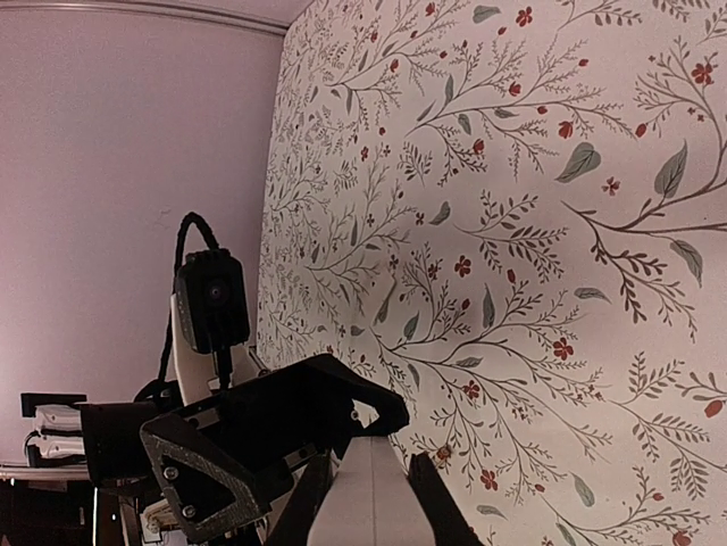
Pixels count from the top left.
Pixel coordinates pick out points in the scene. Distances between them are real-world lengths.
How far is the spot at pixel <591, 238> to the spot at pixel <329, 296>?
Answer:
roughly 0.346 meters
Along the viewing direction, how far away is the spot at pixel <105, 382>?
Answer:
roughly 0.680 meters
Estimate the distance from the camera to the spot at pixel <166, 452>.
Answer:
roughly 0.143 meters
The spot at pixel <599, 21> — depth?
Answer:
roughly 0.179 meters
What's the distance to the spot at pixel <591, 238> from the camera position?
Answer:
roughly 0.201 meters
